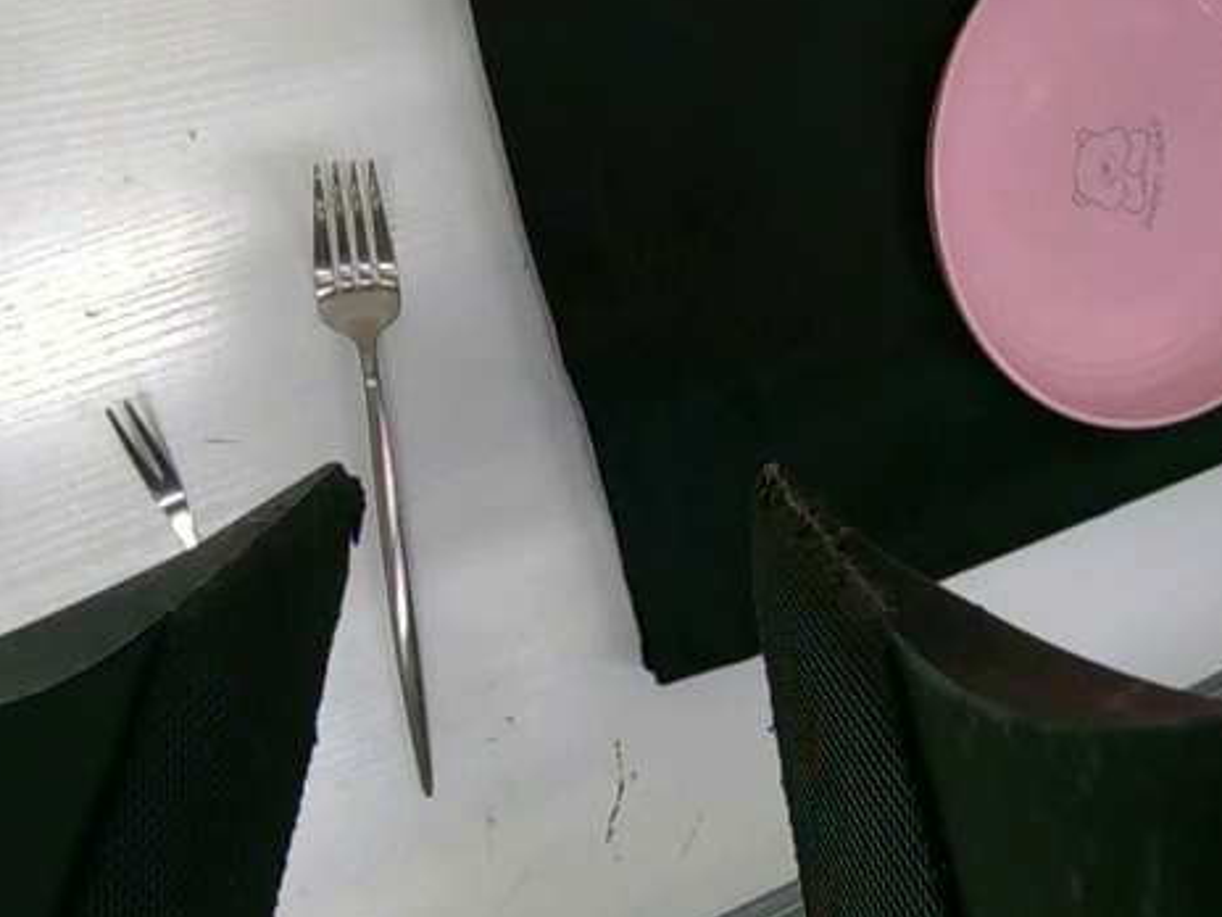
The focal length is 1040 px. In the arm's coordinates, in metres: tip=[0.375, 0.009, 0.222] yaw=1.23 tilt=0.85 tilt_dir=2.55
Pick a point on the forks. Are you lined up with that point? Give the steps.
Forks: at (370, 388)
Spot straight below the gripper: (407, 374)
Gap right in the picture ≈ -0.013 m
Gap up in the picture ≈ -0.005 m
Picture right, in the arm's axes = (cos(yaw), sin(yaw)) = (cos(1.23), sin(1.23)) = (0.334, 0.942)
Picture up, in the arm's axes = (-sin(yaw), cos(yaw)) = (-0.942, 0.334)
Move = gap right × picture right + gap up × picture up = -0.013 × (0.334, 0.942) + (-0.005) × (-0.942, 0.334) = (0.000, -0.014) m
Goal = tip + move = (0.375, 0.009) + (0.000, -0.014) = (0.375, -0.005) m
Length of the move = √(0.000² + (-0.014)²) = 0.014 m
Lined up (within 0.02 m)? 0.014 < 0.02, so yes
